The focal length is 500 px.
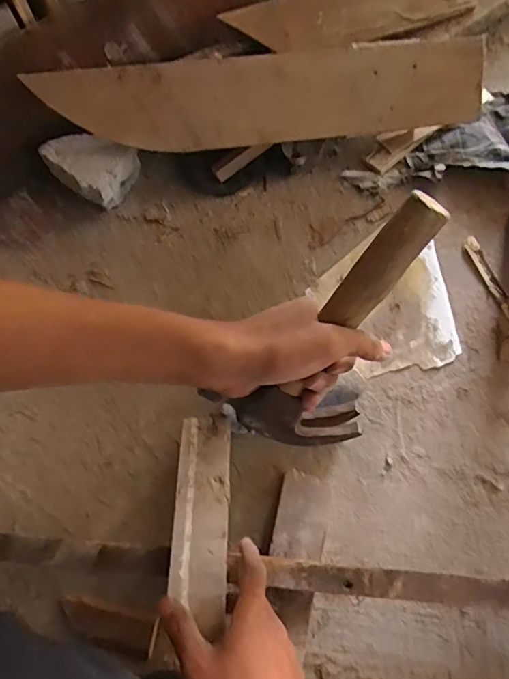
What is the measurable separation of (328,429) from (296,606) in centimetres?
19.6

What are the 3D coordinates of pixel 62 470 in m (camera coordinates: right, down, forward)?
(-0.215, 0.147, 0.561)

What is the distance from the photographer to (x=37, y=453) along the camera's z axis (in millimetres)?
564

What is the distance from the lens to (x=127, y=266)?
0.652 m

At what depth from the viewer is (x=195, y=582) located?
0.440 meters

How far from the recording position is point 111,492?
0.545 metres

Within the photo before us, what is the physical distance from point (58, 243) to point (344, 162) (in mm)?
398

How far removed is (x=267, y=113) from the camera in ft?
2.082

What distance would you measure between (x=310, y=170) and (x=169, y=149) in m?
0.192

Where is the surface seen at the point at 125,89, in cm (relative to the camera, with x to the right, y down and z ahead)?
(-15.6, -30.1, 60.3)

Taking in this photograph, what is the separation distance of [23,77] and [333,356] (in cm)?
49.5

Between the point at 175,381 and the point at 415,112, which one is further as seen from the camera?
the point at 415,112

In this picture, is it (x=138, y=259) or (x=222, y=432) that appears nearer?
(x=222, y=432)

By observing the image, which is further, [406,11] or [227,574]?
[406,11]

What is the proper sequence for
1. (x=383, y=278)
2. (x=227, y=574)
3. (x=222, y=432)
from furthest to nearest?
(x=222, y=432)
(x=227, y=574)
(x=383, y=278)

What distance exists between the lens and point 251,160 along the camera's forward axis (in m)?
0.670

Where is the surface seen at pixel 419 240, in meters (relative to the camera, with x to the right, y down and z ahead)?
(0.102, -0.061, 0.308)

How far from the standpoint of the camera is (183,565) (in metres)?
0.447

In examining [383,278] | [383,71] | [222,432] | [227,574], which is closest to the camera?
[383,278]

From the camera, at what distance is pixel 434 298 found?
0.618m

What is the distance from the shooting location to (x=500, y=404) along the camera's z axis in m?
0.573

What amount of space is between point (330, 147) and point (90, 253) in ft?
1.168

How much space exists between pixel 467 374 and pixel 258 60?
451 mm
